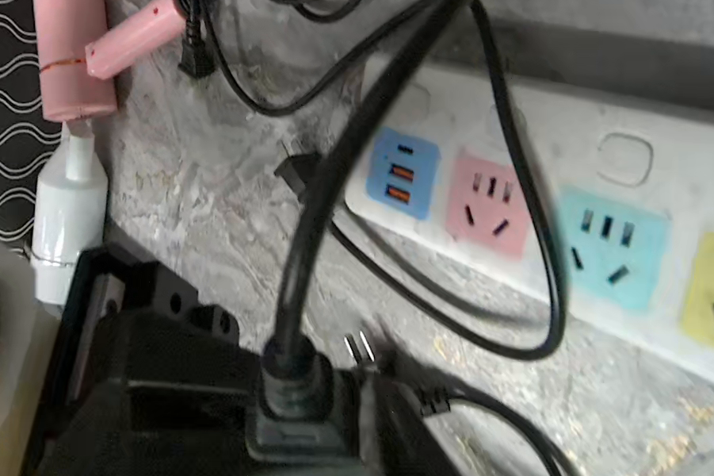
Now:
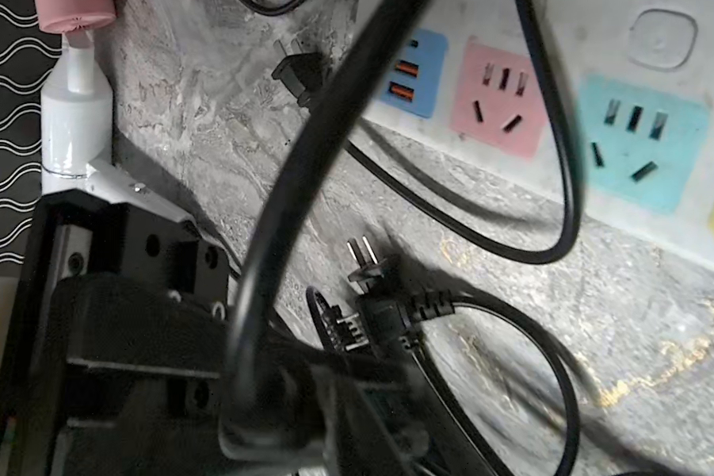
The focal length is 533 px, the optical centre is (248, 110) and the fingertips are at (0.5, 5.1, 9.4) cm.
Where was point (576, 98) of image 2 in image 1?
[556, 206]
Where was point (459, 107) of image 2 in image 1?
[451, 210]
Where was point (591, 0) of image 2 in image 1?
[563, 122]
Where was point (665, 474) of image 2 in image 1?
out of view
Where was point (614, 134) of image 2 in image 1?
[590, 240]
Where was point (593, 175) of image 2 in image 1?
[575, 277]
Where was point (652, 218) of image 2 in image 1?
[628, 318]
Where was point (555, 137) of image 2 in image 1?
[538, 240]
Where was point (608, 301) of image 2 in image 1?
[594, 398]
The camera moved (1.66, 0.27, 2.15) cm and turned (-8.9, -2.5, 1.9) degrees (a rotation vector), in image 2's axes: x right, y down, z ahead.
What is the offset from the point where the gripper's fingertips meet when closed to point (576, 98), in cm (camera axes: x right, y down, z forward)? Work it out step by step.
Match in image 1: (556, 206)
Lens distortion: small, but non-square pixels can throw off triangulation
Depth ≈ 17.8 cm
Right of the camera = (x − centre x) × depth ÷ focal length = (576 − 248) × 17.8 ÷ 533 = 11.0 cm
Down from the camera = (y − centre y) × depth ÷ focal length = (98 − 110) × 17.8 ÷ 533 = -0.4 cm
Offset = (right, down, depth) − fingertips = (11.0, -0.4, 17.8) − (0.5, 5.1, 9.4) = (10.5, -5.5, 8.4) cm
Between the fingers? no
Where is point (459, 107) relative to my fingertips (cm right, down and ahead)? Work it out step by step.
Match in image 1: (451, 210)
Lens distortion: small, but non-square pixels can throw off triangulation
Depth ≈ 21.0 cm
Right of the camera = (x − centre x) × depth ÷ focal length = (459 − 248) × 21.0 ÷ 533 = 8.3 cm
Down from the camera = (y − centre y) × depth ÷ focal length = (107 − 110) × 21.0 ÷ 533 = -0.1 cm
Offset = (right, down, depth) − fingertips = (8.3, -0.1, 21.0) − (0.5, 5.1, 9.4) = (7.8, -5.2, 11.6) cm
Between the fingers? no
